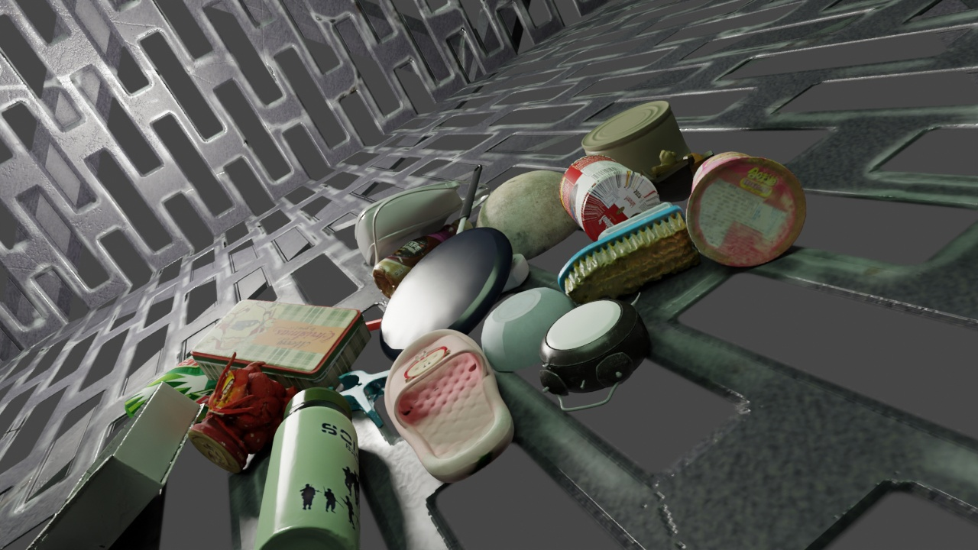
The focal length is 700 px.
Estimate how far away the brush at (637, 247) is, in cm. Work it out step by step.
Opposite edges: (558, 285), (687, 229)
Physical span parallel to the image plane ≈ 13.8 cm
Span in pixels = sqrt((687 - 558)^2 + (285 - 229)^2) = 141 px
Distance = focal length * physical span / span in pixels = 700 * 13.8 / 141 = 68.5 cm
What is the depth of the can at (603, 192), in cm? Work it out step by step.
Opposite edges: (571, 218), (644, 176)
Physical span parallel to the image plane ≈ 9.6 cm
Span in pixels = sqrt((644 - 571)^2 + (218 - 176)^2) = 84 px
Distance = focal length * physical span / span in pixels = 700 * 9.6 / 84 = 80.0 cm
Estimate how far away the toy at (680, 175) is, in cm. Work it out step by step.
Opposite edges: (647, 176), (714, 153)
Physical span parallel to the image plane ≈ 8.1 cm
Span in pixels = sqrt((714 - 647)^2 + (176 - 153)^2) = 71 px
Distance = focal length * physical span / span in pixels = 700 * 8.1 / 71 = 79.9 cm
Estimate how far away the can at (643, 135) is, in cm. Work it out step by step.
Opposite edges: (585, 153), (674, 114)
Physical span parallel to the image plane ≈ 13.0 cm
Span in pixels = sqrt((674 - 585)^2 + (153 - 114)^2) = 97 px
Distance = focal length * physical span / span in pixels = 700 * 13.0 / 97 = 93.8 cm
